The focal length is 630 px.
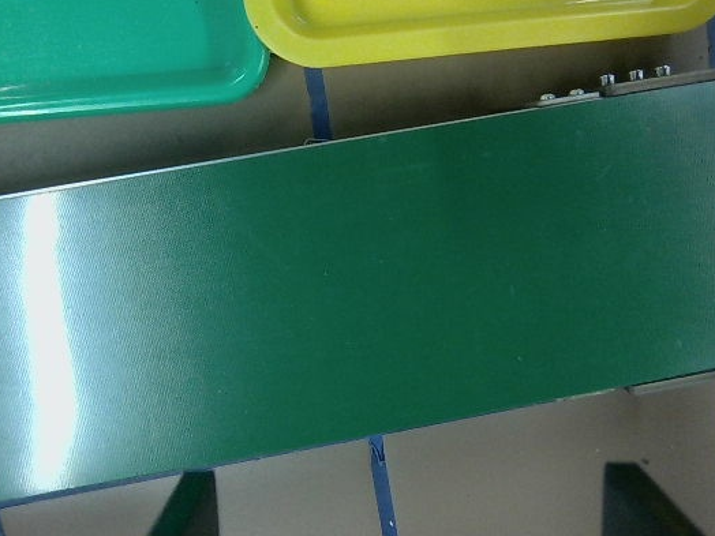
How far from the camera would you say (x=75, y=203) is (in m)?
0.30

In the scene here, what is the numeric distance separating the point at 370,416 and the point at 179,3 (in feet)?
0.80

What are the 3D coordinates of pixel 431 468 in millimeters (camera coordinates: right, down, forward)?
(48, 129, 412)

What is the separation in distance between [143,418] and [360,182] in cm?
16.0

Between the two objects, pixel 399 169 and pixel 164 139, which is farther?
pixel 164 139

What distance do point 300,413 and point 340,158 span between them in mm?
130

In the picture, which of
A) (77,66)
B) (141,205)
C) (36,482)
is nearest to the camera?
(141,205)

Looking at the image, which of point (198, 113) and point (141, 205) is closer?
point (141, 205)

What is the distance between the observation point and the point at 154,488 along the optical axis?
40.1 centimetres

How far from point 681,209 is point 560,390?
110 millimetres

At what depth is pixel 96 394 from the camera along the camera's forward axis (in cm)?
31.6

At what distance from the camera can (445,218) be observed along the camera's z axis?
0.31 m

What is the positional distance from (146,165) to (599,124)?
0.24 meters

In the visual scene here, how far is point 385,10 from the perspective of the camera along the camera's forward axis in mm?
349

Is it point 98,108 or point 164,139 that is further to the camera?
point 164,139

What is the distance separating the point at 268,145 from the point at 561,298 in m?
0.18

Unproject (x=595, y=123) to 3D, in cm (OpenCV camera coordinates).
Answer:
(11.4, -7.0, 30.3)

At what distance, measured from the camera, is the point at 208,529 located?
5.51 inches

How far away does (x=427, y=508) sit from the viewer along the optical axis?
418 millimetres

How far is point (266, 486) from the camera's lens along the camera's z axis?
406 millimetres

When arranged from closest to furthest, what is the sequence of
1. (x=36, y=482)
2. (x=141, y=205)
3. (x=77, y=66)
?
(x=141, y=205), (x=36, y=482), (x=77, y=66)

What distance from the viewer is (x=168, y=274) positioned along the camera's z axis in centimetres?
30.6

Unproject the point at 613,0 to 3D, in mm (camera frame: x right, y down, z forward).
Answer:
(145, -152, 355)
